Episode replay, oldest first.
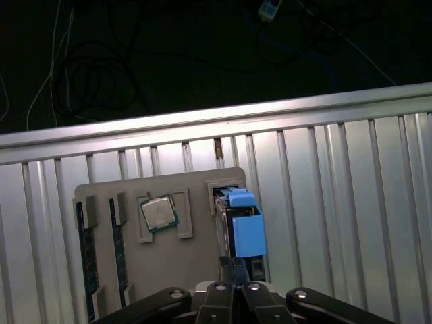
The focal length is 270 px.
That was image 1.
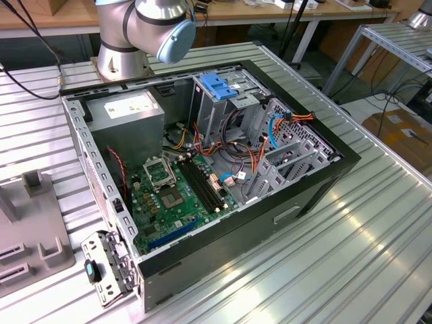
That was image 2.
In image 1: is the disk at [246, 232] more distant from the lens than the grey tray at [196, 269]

Nope

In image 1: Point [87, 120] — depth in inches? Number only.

45.4

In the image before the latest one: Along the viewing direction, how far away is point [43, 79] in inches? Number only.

45.4

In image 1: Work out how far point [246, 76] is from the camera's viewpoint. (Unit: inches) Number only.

46.0

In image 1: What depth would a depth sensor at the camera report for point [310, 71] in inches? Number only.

46.5

